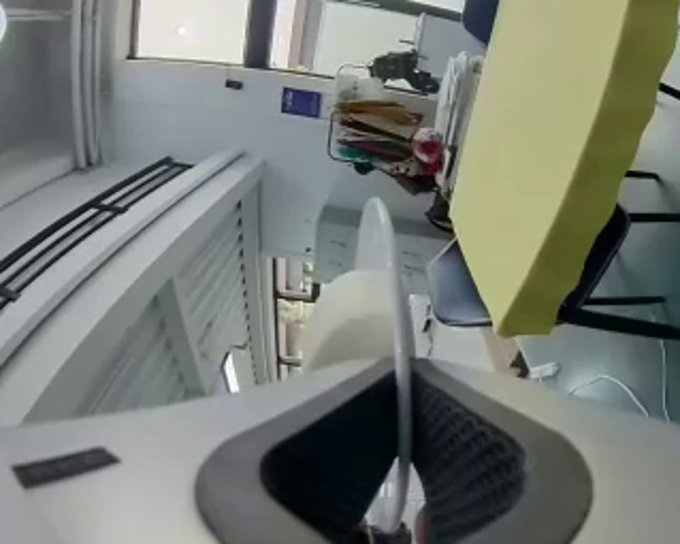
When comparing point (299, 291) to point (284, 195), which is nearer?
point (284, 195)

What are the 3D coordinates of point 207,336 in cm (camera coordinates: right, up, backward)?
(-153.1, -75.7, -378.4)

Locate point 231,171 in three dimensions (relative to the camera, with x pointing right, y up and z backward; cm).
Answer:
(-120.0, 104.1, -337.8)

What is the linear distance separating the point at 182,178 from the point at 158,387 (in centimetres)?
190.5

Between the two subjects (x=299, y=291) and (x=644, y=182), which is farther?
(x=299, y=291)

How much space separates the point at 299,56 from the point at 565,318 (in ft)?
12.81

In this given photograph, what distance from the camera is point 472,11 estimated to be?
83.1 centimetres

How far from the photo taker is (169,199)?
101.26 inches

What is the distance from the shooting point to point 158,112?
11.960 feet

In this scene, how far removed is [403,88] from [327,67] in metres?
0.96

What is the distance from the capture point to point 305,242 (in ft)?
14.42

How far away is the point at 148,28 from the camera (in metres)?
3.30

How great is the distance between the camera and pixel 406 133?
9.558 ft

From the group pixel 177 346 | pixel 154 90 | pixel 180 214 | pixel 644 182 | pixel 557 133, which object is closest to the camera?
pixel 557 133

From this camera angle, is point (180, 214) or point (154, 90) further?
point (154, 90)

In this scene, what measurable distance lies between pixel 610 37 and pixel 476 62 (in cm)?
228.3

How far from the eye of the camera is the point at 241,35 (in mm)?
3233

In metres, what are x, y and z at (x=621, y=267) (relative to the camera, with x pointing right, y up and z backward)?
(1.088, -0.028, -0.975)

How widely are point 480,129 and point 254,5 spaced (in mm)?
3647

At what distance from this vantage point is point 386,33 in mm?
3002

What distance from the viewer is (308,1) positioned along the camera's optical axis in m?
2.93

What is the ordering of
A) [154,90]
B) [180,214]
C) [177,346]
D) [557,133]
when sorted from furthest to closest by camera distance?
[154,90] > [177,346] > [180,214] > [557,133]

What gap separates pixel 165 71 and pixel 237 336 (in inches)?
143.77
